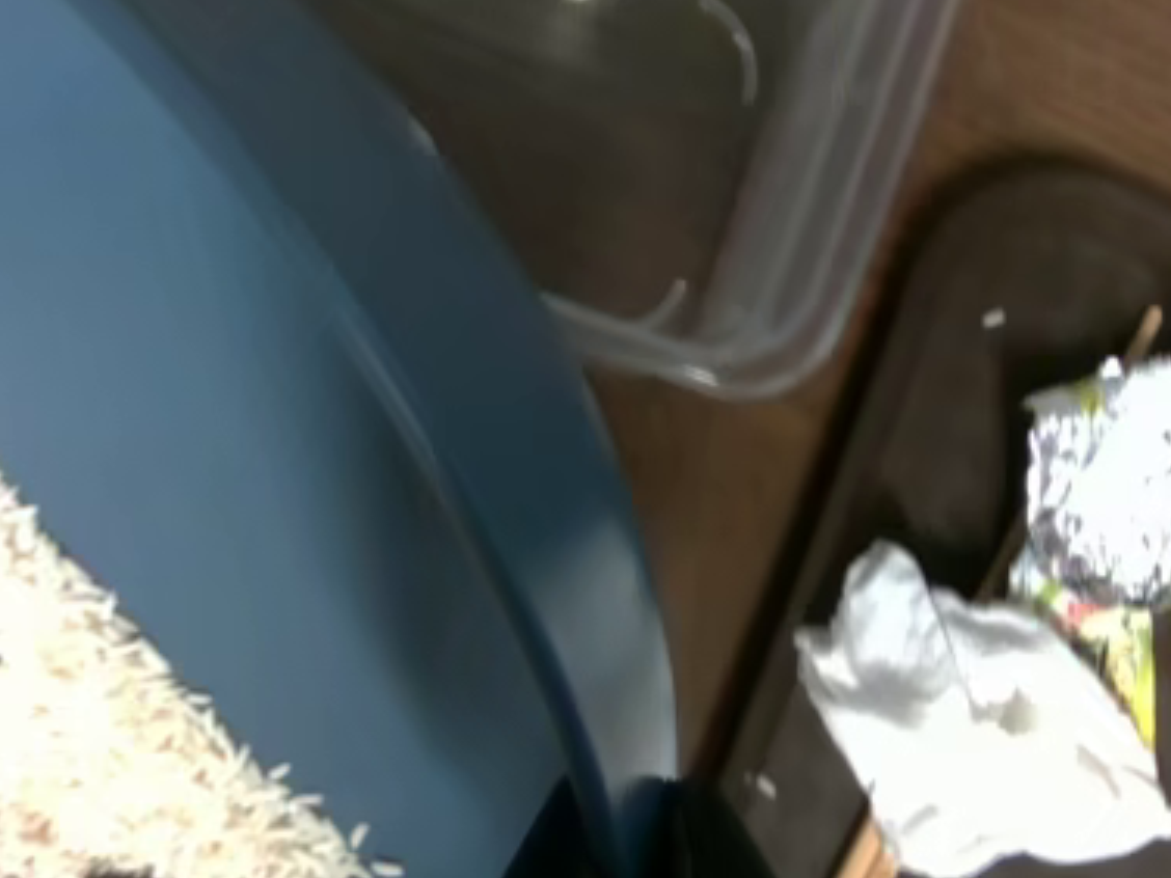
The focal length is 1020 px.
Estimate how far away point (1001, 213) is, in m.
0.284
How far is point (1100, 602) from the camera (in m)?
0.269
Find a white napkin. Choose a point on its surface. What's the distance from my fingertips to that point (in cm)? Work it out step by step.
Where the fingertips would meet: at (631, 827), depth ≈ 9.5 cm
White napkin: at (982, 730), depth ≈ 25.4 cm
Forward = object depth - fingertip depth = 25.4 - 9.5 = 15.9 cm
Right of the fingertips ≈ 8.7 cm
Down from the fingertips ≈ 3.2 cm
Distance = √(forward² + right² + down²) = √(15.9² + 8.7² + 3.2²) = 18.4 cm
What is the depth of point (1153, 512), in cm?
25.3
